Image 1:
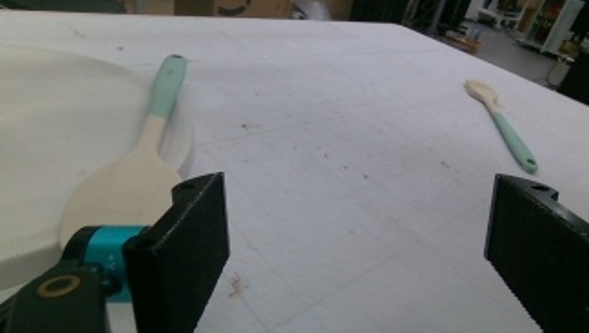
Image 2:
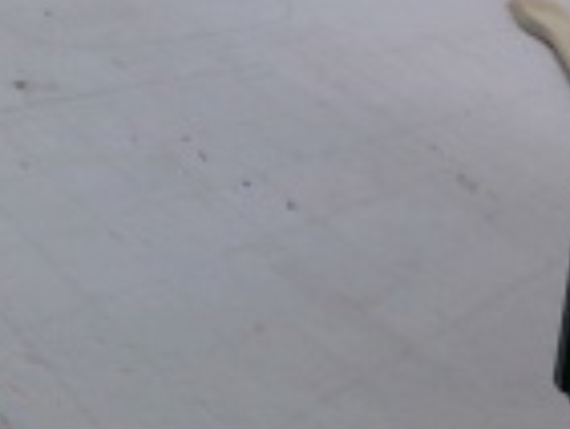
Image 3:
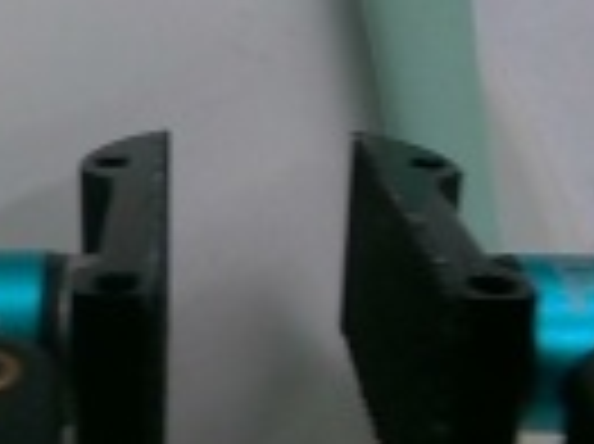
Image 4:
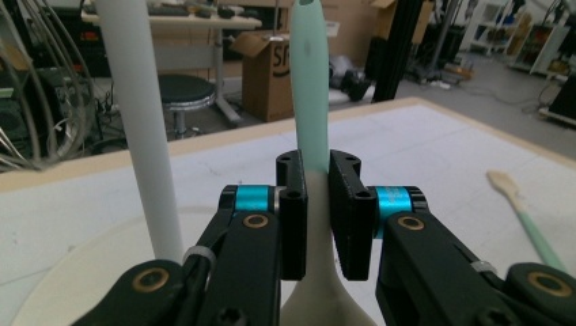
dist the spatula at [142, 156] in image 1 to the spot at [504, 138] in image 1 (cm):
30.4
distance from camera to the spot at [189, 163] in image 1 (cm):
21.6
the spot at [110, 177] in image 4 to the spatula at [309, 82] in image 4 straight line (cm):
33.9
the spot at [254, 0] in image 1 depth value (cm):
186.0
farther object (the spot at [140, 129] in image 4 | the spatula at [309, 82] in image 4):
spot at [140, 129] in image 4
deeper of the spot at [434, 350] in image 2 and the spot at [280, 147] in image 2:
spot at [280, 147] in image 2
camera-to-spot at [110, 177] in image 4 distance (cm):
35.5
